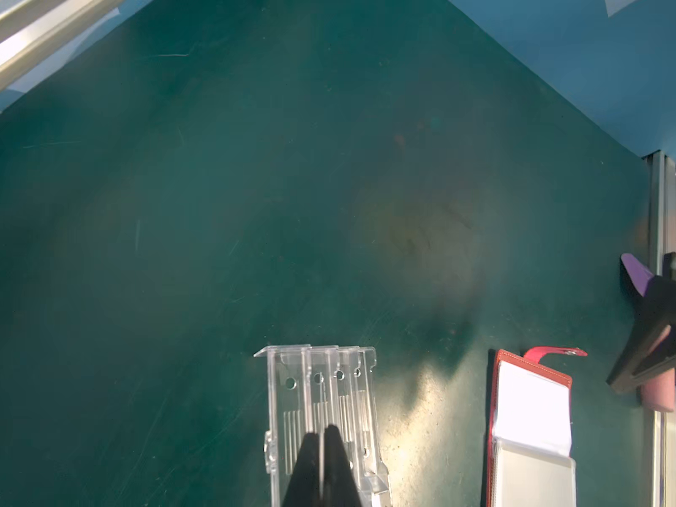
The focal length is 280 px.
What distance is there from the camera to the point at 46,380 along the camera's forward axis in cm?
17.0

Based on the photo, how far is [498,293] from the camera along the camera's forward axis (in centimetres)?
32.6

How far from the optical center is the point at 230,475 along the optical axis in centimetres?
19.1

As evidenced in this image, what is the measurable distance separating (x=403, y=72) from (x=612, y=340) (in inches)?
16.00

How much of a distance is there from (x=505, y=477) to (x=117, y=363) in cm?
33.7

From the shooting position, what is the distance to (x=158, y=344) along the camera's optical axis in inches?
7.82

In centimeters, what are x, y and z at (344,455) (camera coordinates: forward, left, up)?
(7.6, -0.2, -5.2)

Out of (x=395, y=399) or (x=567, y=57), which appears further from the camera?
(x=567, y=57)

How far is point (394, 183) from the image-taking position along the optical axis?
320 mm

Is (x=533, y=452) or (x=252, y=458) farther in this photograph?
(x=533, y=452)

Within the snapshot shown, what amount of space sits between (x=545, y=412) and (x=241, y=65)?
17.85 inches

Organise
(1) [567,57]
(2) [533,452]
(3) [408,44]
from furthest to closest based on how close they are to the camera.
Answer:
1. (1) [567,57]
2. (3) [408,44]
3. (2) [533,452]

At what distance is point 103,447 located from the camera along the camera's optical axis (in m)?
0.171

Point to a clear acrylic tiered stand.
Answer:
(322, 391)

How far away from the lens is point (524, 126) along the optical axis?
1.413 ft

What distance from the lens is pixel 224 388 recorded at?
20.5cm

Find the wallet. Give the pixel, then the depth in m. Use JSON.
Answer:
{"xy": [531, 422], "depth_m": 0.283}

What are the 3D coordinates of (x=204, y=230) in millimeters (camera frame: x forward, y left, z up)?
(234, 114, 18)

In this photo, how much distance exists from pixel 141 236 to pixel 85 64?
0.156 meters
